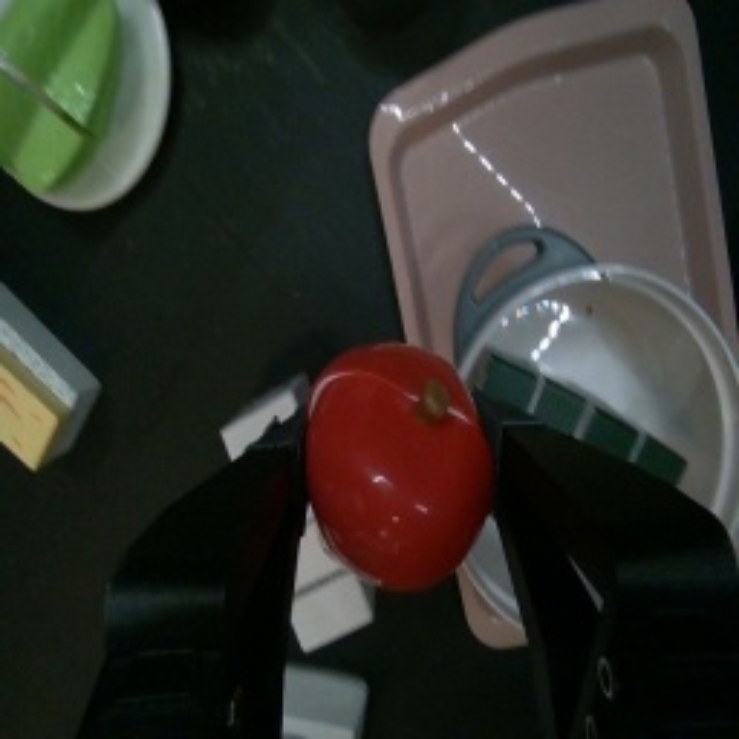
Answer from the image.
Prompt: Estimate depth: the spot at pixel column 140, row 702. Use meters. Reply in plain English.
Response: The camera depth at the spot at pixel column 140, row 702 is 0.066 meters.

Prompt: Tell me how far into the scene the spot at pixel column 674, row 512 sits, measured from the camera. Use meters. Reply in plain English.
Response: The depth of the spot at pixel column 674, row 512 is 0.078 meters.

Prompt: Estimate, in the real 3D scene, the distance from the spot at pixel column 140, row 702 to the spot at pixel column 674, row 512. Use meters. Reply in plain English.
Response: The distance from the spot at pixel column 140, row 702 to the spot at pixel column 674, row 512 is 0.090 meters.

